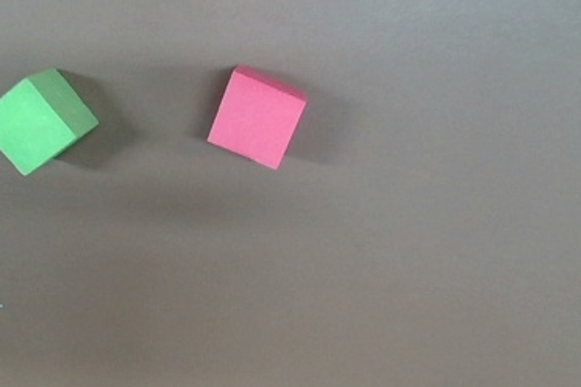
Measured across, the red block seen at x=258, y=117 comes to 6 cm.
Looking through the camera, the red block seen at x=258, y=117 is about 47 cm away.
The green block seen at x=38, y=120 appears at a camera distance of 48 cm.
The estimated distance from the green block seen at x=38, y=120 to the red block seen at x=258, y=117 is 17 cm.
